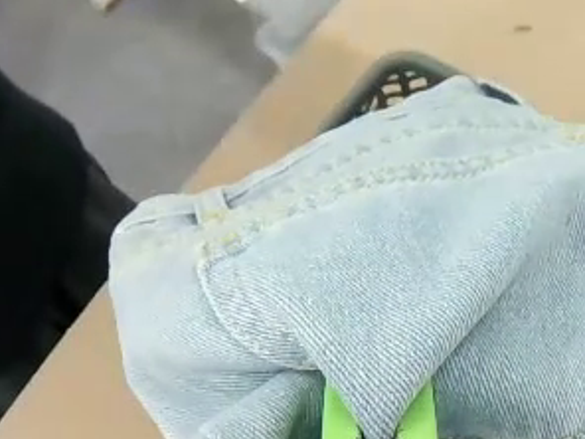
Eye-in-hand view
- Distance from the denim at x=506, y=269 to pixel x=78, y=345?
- That's roughly 16.9 inches.
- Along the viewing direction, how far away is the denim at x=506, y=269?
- Close to 5.5 inches.
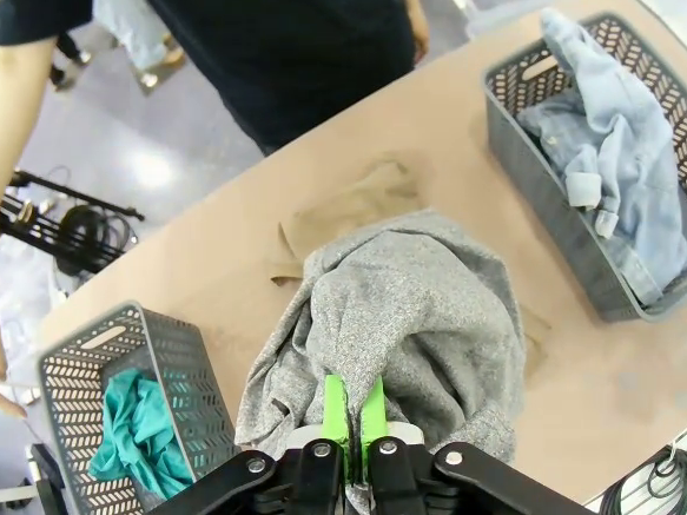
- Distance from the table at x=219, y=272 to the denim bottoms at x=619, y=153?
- That's roughly 19.4 inches.
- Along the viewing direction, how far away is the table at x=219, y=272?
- Close to 22.2 inches.
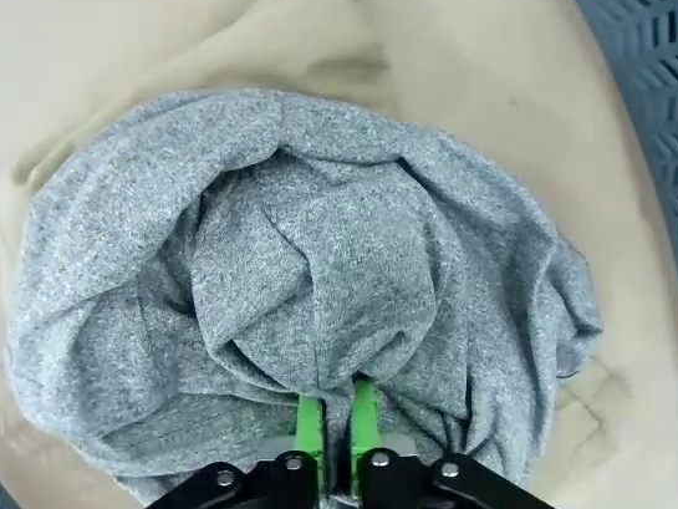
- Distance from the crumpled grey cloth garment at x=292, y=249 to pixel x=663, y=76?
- That's roughly 7.0 inches.
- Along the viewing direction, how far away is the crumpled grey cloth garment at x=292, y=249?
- Close to 4.6 inches.
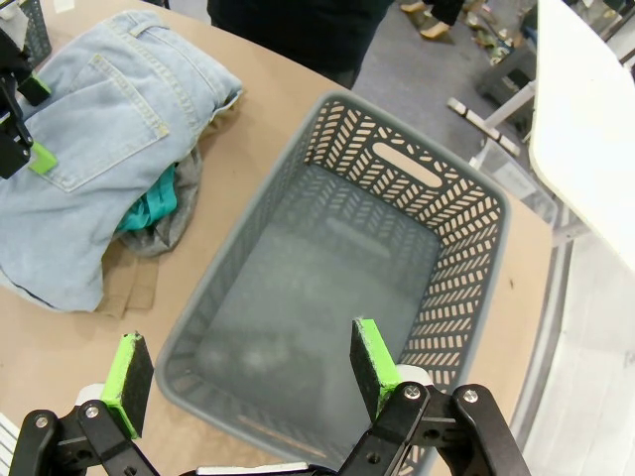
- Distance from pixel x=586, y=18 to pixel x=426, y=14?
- That's roughly 56.9 inches.
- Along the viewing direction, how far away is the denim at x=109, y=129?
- Close to 10.6 inches.
